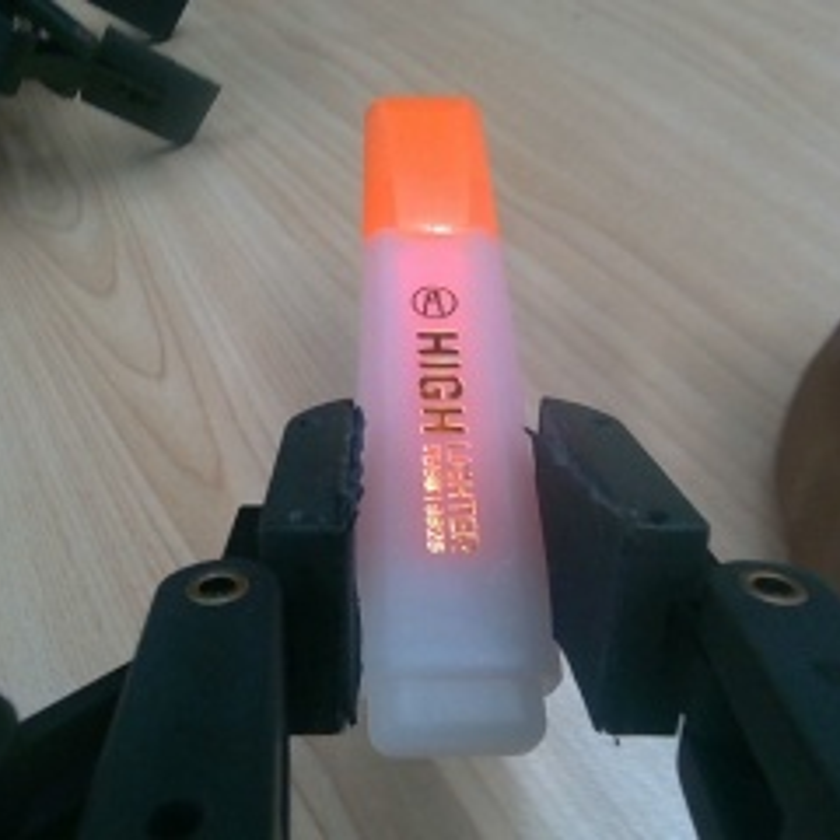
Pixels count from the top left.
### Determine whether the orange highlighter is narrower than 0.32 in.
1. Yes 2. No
2

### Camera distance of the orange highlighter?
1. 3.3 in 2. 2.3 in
1

